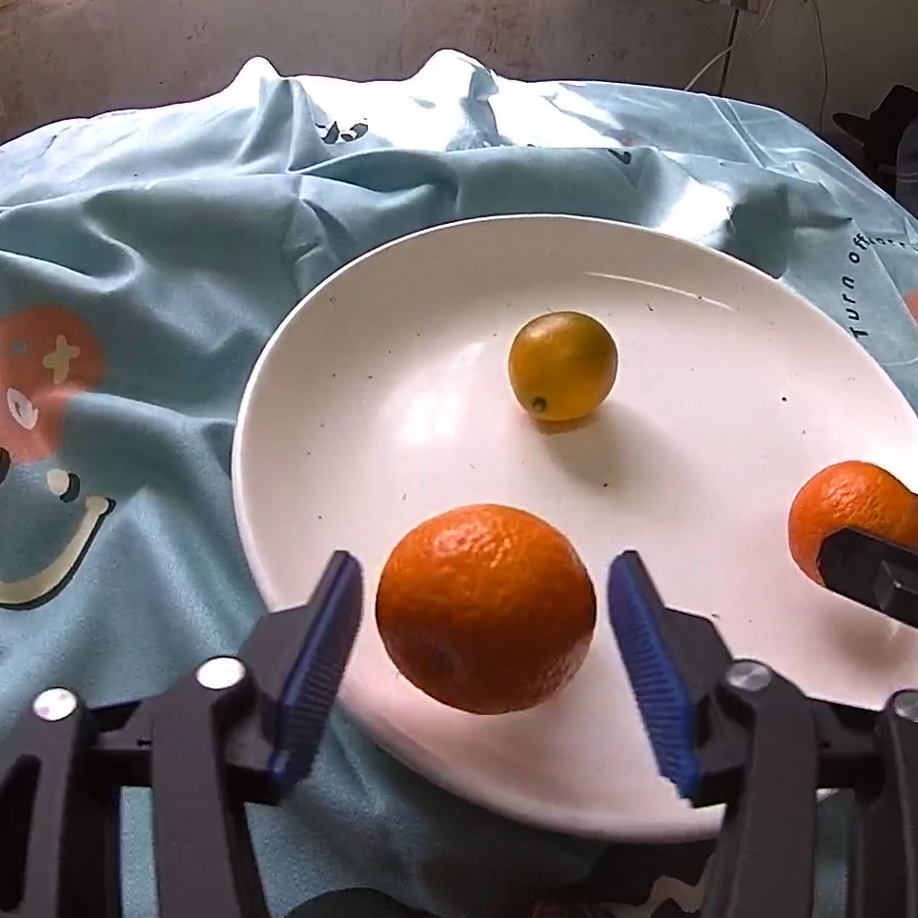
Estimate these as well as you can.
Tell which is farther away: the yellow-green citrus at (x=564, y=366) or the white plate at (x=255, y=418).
The yellow-green citrus is more distant.
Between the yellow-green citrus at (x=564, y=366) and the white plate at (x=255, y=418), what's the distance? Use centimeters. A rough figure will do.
My estimate is 10 centimeters.
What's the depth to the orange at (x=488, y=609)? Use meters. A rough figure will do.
It's about 0.10 meters away.
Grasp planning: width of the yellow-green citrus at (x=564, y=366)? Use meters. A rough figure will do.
Somewhere near 0.04 meters.
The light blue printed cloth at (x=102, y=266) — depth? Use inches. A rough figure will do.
That's 8 inches.
